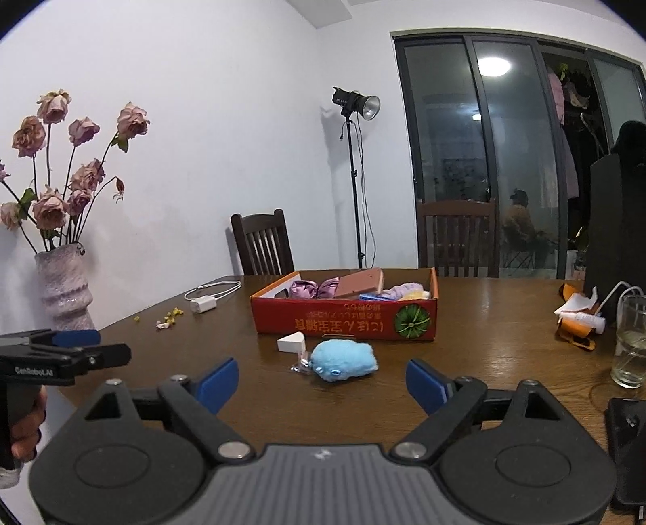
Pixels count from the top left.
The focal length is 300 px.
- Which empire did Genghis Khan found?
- The Mongol Empire
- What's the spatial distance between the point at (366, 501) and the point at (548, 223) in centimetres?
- Roughly 246.5 centimeters
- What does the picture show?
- A black gripper with blue pads faces a wooden table holding a red box of assorted items, a fluffy blue object and a vase of pink flowers, with glass doors behind.
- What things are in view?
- Box, flowers in a vase, chairs, lamp, glass, cables
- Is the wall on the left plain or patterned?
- Plain
